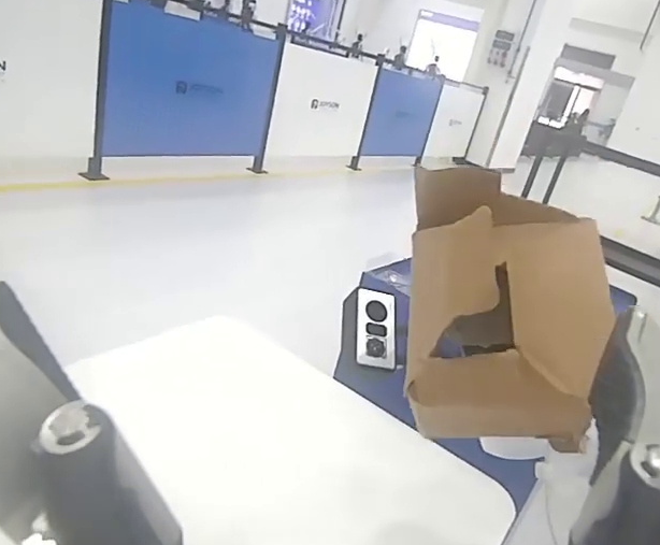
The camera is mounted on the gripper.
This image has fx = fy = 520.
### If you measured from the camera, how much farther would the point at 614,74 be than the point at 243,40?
It's 3.05 m farther away.

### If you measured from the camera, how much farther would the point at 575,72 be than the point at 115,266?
It's 4.62 m farther away.

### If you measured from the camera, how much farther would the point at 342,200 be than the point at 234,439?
It's 3.72 m farther away.

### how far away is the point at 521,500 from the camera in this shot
0.73 m from the camera.

